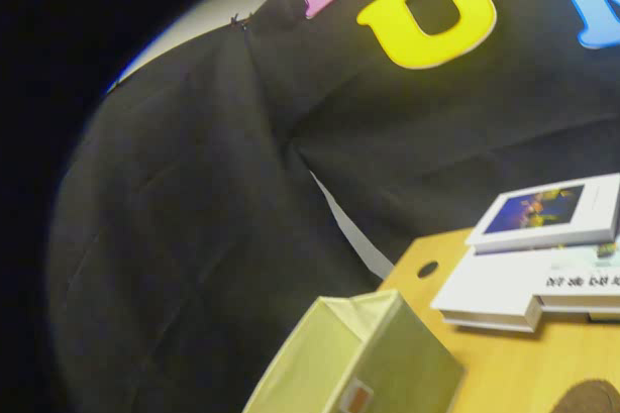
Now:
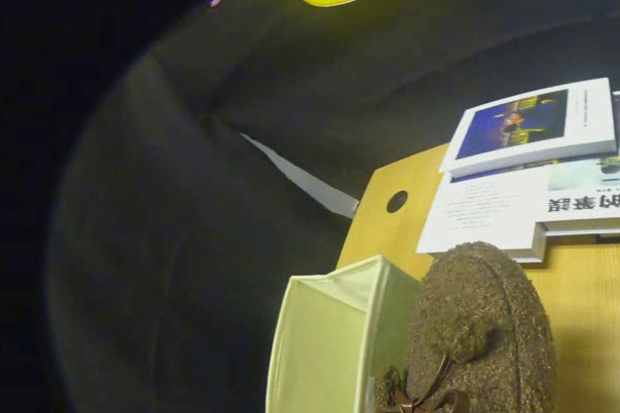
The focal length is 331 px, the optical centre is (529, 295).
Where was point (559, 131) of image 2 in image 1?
[569, 219]
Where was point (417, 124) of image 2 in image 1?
[457, 202]
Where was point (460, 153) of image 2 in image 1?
[486, 231]
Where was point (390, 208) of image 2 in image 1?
[420, 274]
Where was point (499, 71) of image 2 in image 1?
[536, 164]
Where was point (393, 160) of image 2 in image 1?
[432, 232]
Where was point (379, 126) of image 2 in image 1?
[427, 198]
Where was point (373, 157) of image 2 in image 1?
[415, 225]
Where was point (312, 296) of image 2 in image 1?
[328, 316]
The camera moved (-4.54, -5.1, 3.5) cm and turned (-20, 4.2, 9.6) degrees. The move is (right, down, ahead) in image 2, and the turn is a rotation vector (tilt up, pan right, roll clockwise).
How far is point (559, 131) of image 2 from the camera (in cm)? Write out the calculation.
Same point in image 1: (569, 219)
Lens distortion: too large to triangulate
Estimated depth ≈ 34.7 cm
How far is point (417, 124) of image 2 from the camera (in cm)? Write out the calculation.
Same point in image 1: (457, 202)
Lens distortion: too large to triangulate
Estimated depth ≈ 61.9 cm
